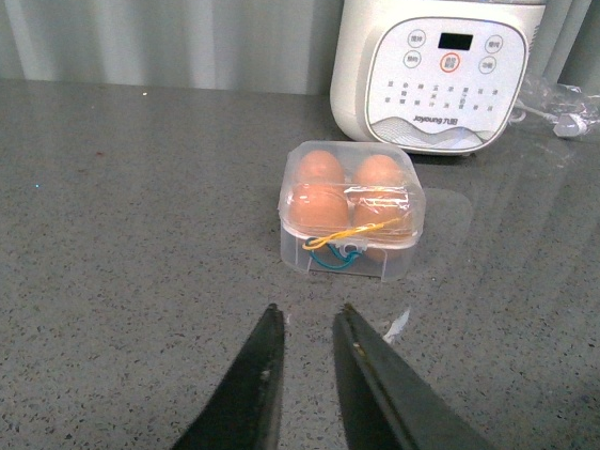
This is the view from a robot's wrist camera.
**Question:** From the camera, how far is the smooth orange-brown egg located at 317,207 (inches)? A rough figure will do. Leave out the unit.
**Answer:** 11

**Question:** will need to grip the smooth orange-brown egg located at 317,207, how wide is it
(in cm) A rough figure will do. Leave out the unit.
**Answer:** 4

